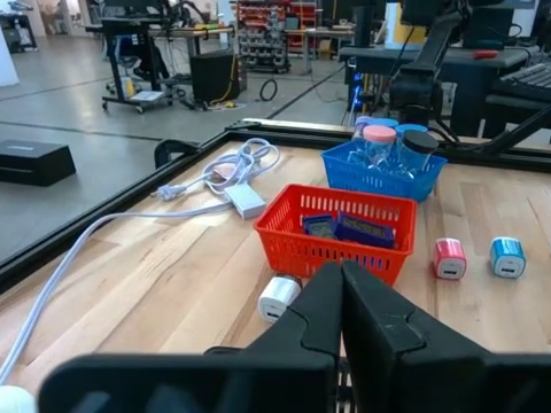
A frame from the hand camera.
The distance between the lens and the spot at column 460, row 133 is 0.973m.
In this image, the depth of the spot at column 48, row 262 is roughly 0.422m.
The Euclidean distance from the spot at column 460, row 133 to the spot at column 340, row 30 measures 5.216m.
The distance from the camera to the spot at column 340, row 30 is 5.549m.
The actual distance between the spot at column 95, row 256 and the spot at column 542, row 80 is close to 1.024m.
Looking at the spot at column 542, row 80 and the spot at column 24, row 363, the camera sits closer to the spot at column 24, row 363.
The depth of the spot at column 98, row 211 is 0.493m.
